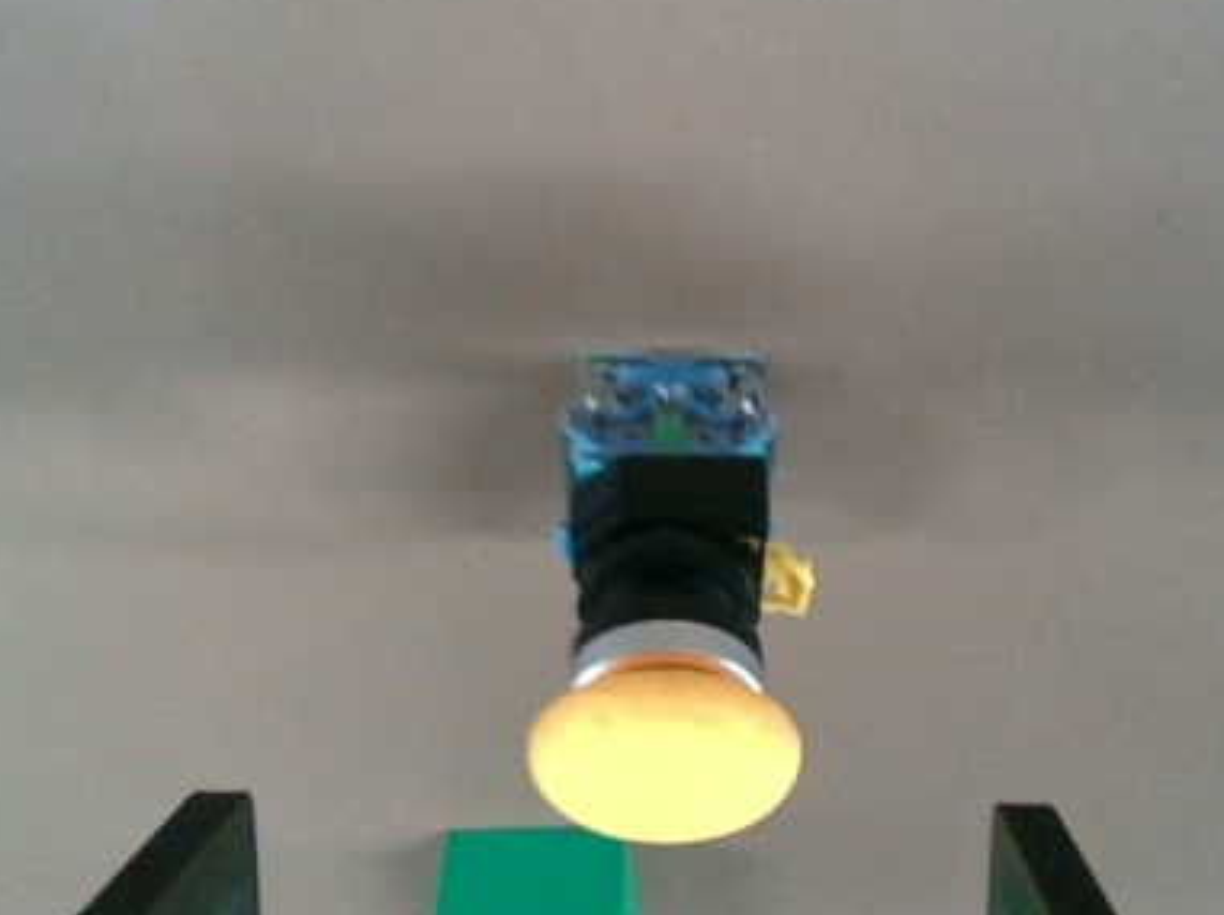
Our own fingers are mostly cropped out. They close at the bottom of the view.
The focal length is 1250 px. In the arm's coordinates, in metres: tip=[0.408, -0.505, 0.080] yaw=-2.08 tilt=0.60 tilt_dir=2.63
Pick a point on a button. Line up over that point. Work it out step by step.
Button: at (666, 582)
Where the gripper would land: (629, 768)
Error right in the picture ≈ 0.006 m
Error up in the picture ≈ 0.012 m
Picture right, in the arm's axes = (cos(yaw), sin(yaw)) = (cos(-2.08), sin(-2.08)) = (-0.487, -0.873)
Picture up, in the arm's axes = (-sin(yaw), cos(yaw)) = (0.873, -0.487)
Move = error right * picture right + error up * picture up = 0.006 * (-0.487, -0.873) + 0.012 * (0.873, -0.487) = (0.008, -0.011) m
New position = tip + move = (0.408, -0.505) + (0.008, -0.011) = (0.416, -0.516) m
Length of the move = sqrt(0.008^2 + (-0.011)^2) = 0.014 m
Lined up already (within 0.02 m)? 0.014 < 0.02, so yes
